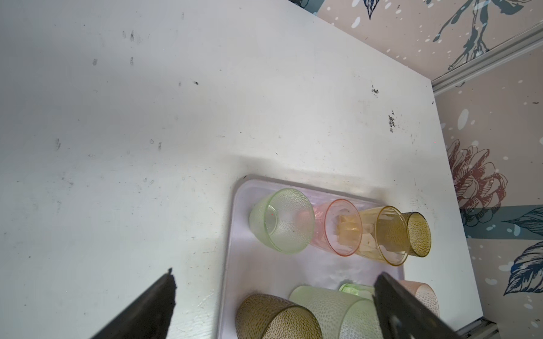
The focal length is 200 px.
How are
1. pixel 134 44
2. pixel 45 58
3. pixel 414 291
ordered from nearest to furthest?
1. pixel 45 58
2. pixel 134 44
3. pixel 414 291

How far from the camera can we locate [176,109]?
11.66 inches

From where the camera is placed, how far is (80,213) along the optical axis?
0.226 metres

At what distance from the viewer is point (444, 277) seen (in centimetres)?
51.5

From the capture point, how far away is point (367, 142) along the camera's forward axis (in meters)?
0.483

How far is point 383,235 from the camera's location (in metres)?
0.366

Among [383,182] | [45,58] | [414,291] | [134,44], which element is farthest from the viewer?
[383,182]

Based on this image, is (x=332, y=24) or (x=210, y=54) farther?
(x=332, y=24)

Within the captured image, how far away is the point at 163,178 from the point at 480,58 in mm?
954

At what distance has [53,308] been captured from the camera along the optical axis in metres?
0.204

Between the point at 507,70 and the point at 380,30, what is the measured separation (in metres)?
0.413

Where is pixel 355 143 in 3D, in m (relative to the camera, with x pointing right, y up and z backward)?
(0.190, 0.056, -0.462)

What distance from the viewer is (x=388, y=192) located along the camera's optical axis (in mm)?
480

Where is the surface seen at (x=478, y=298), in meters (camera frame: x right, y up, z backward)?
(0.579, -0.337, -0.569)

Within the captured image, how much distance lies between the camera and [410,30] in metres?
0.560

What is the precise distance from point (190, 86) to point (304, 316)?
323 millimetres

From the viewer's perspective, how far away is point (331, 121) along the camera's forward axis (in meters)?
0.441

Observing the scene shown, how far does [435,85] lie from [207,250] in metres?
0.932

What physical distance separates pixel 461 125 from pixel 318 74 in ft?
1.955

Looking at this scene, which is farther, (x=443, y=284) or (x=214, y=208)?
(x=443, y=284)

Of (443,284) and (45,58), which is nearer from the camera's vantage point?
(45,58)

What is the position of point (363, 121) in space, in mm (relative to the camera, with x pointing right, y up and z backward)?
(223, 111, -492)

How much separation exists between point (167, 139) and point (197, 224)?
116 millimetres
